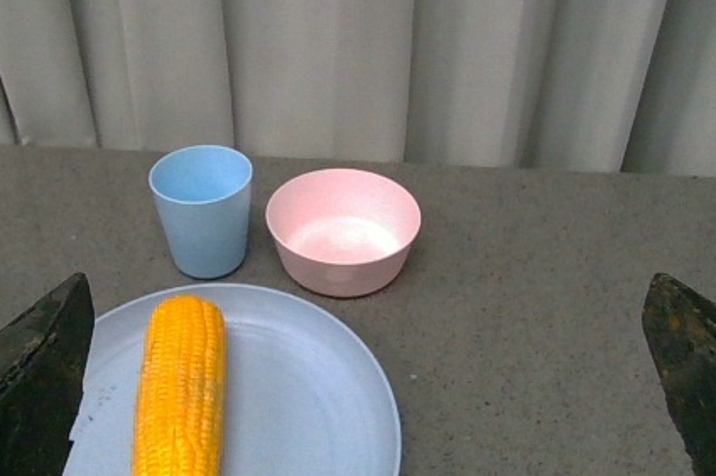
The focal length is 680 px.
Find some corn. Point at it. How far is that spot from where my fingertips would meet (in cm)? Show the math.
Where the fingertips would meet: at (352, 291), depth ≈ 10.0 cm
Corn: at (183, 411), depth ≈ 36.5 cm
Ahead = object depth - fingertip depth = 36.5 - 10.0 = 26.5 cm
Right of the fingertips ≈ -7.1 cm
Down from the fingertips ≈ 12.5 cm
Distance = √(ahead² + right² + down²) = √(26.5² + (-7.1)² + 12.5²) = 30.1 cm
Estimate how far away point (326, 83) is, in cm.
63.3
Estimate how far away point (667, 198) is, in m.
0.614
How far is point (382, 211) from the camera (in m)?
0.561
